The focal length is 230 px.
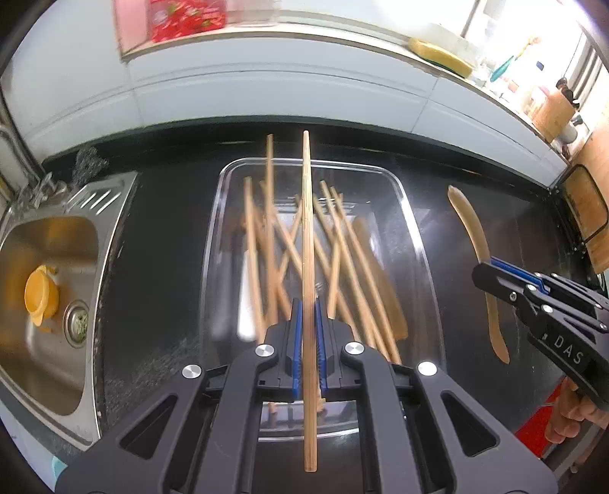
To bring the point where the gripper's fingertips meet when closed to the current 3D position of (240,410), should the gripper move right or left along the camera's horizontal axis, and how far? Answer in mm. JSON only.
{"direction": "left", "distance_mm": 17}

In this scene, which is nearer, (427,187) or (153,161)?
(153,161)

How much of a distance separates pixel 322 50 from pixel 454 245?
319 mm

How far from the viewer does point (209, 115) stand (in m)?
0.28

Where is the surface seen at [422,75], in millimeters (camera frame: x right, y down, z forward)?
(168, -247, 234)

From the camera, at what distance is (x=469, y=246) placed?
29.5 centimetres

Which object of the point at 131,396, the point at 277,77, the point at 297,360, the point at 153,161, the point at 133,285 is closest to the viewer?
the point at 297,360

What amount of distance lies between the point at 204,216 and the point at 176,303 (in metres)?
0.10

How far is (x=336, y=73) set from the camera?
243 millimetres

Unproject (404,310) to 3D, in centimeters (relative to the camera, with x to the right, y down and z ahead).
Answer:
(10.7, 6.7, 23.0)

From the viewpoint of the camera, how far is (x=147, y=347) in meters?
0.18

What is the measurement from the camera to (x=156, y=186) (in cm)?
26.6

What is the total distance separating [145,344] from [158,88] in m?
0.32

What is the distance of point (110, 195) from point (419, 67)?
0.47m

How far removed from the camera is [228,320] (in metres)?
0.20

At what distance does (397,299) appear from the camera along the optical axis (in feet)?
0.74

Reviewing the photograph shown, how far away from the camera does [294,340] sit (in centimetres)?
8.6

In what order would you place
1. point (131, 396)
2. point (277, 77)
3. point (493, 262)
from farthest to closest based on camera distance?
point (277, 77), point (131, 396), point (493, 262)

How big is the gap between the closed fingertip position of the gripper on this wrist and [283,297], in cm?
8.0

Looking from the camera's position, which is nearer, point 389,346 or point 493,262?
point 493,262

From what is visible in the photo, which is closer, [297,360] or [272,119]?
[297,360]

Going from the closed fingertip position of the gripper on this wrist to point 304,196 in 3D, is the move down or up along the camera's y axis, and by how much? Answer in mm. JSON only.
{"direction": "up", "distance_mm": 70}

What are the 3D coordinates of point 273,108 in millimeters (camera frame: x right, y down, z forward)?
(-45, -199, 289)

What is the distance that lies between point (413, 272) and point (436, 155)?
0.28 m

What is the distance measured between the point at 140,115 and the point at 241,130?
0.17m

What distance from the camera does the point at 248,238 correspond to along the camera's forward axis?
9.38 inches

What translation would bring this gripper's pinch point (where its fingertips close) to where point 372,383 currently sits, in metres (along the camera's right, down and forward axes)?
(0.021, 0.007, -0.070)
